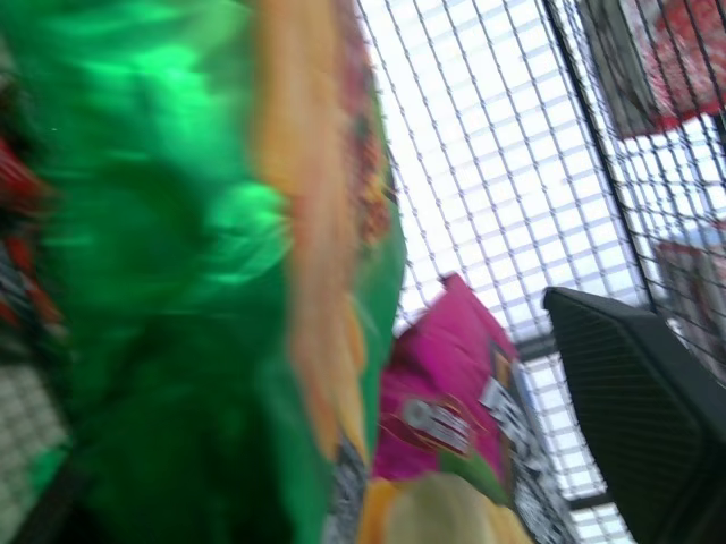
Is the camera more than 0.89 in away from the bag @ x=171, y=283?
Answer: Yes
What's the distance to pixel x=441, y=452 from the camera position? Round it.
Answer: 5 in
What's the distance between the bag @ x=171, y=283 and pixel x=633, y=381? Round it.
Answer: 3 in
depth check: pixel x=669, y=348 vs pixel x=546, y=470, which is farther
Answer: Pixel x=546, y=470
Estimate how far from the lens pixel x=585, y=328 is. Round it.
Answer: 3 in
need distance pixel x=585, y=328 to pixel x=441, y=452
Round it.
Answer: 3 in
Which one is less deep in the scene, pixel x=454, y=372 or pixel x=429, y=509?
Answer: Pixel x=429, y=509
